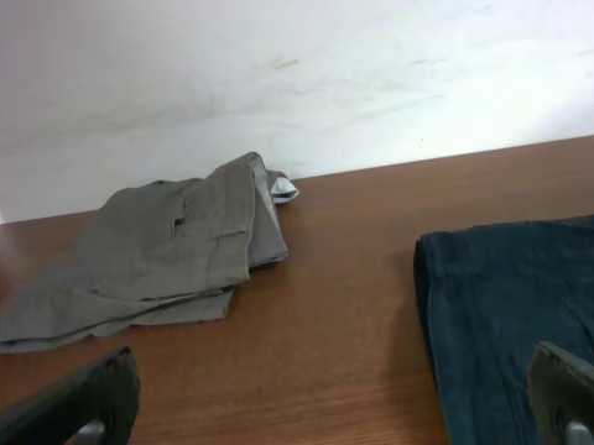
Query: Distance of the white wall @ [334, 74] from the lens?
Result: 0.558 m
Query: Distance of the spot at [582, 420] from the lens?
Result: 0.071 m
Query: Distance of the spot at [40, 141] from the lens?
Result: 0.626 m
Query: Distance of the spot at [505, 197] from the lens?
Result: 0.468 m
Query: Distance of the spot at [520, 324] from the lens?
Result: 0.270 m
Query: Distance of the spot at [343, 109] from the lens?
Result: 0.580 m
